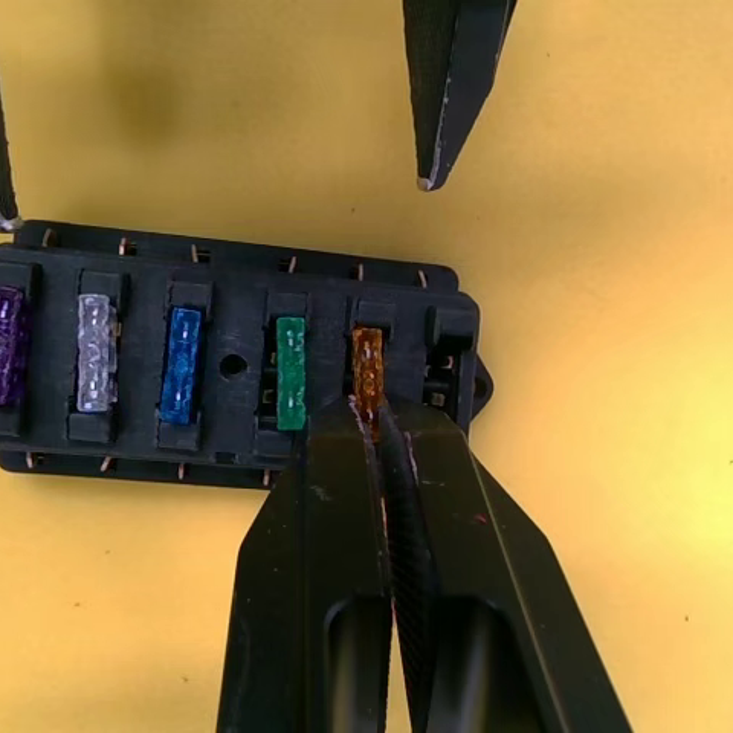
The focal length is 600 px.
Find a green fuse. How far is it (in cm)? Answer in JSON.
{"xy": [292, 413], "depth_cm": 10.5}
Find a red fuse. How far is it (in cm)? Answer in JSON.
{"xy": [367, 339], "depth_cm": 10.8}
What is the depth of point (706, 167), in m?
0.134
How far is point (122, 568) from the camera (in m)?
0.128
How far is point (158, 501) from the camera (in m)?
0.129
